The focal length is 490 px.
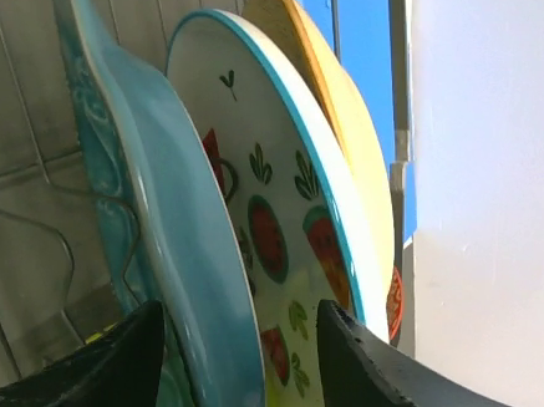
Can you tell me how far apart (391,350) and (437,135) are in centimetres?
51.4

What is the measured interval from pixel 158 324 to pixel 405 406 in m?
0.074

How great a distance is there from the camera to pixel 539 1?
471 mm

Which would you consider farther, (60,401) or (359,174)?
(359,174)

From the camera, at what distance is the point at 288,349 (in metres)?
0.209

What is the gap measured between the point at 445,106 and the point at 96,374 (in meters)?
0.543

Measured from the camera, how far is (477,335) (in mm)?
635

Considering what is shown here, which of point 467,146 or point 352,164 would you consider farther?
point 467,146

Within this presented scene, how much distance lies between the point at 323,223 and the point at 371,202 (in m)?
0.023

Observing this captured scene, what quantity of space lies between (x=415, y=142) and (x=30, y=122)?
460 millimetres

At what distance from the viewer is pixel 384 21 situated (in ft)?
1.594

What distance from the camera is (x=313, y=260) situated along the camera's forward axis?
0.567 feet

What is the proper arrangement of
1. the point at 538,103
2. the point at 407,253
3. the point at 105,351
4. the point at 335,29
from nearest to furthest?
the point at 105,351, the point at 335,29, the point at 538,103, the point at 407,253

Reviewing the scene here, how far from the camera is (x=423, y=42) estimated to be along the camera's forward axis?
0.550 metres

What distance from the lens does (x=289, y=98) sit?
0.480 ft

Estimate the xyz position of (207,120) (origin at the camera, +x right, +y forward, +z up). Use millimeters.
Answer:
(-29, 219, 37)

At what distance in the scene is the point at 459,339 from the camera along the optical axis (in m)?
0.656

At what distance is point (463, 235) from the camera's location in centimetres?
60.0

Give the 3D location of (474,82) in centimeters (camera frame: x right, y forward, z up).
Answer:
(21.3, 53.1, 12.6)

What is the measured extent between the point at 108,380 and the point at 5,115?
194mm

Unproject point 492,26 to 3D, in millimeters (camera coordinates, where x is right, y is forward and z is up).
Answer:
(217, 502, 174)

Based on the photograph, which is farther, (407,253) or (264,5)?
(407,253)

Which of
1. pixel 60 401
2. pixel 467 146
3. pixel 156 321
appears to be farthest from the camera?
pixel 467 146
